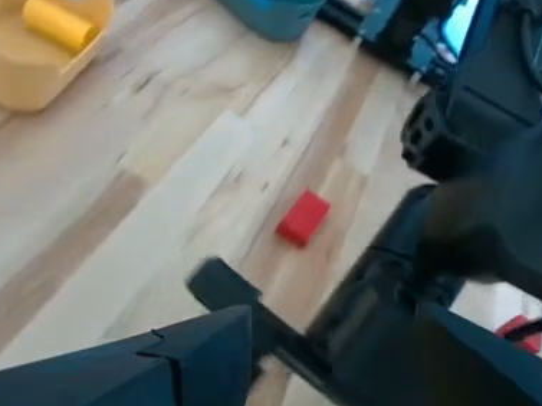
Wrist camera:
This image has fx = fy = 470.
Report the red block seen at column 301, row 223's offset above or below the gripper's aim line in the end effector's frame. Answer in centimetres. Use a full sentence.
The up/down move of the end effector in its own frame that lines it up with the red block seen at column 301, row 223 is 7.2 cm down.

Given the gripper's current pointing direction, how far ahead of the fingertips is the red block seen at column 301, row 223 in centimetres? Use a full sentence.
Projected onto the approach axis, the distance from the fingertips to the red block seen at column 301, row 223 comes to 31.2 cm.

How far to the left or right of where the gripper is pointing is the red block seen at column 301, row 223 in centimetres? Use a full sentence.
The sideways correction needed to align the end effector with the red block seen at column 301, row 223 is 0.2 cm to the left.

